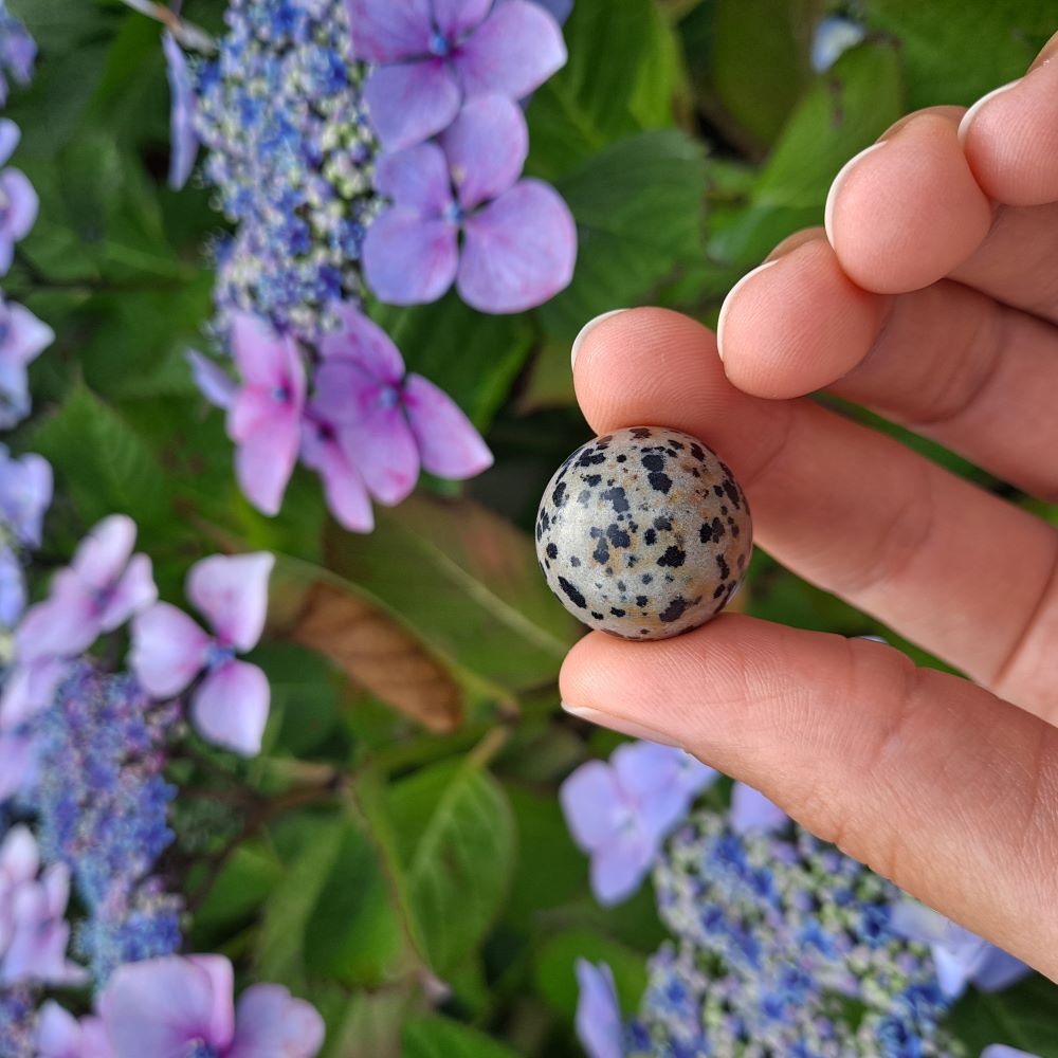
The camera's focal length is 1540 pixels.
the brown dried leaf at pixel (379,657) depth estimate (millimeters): 236
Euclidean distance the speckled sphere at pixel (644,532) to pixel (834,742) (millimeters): 30
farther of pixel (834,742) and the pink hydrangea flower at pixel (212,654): pink hydrangea flower at pixel (212,654)
